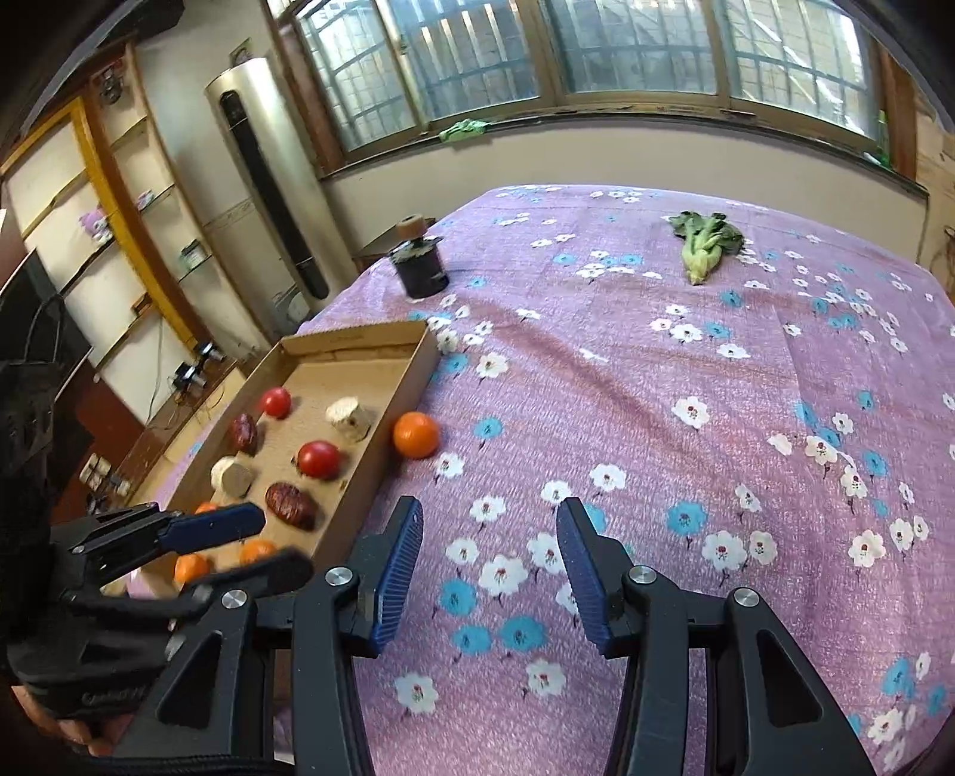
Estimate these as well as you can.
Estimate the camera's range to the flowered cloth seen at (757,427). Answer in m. 0.19 metres.
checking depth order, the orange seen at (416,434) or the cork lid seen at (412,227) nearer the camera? The orange.
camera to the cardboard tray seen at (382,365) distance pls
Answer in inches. 13 inches.
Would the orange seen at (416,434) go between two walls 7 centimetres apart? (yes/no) Yes.
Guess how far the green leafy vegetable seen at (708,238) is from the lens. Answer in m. 0.32 metres.
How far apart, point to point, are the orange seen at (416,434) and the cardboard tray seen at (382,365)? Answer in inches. 5 inches.
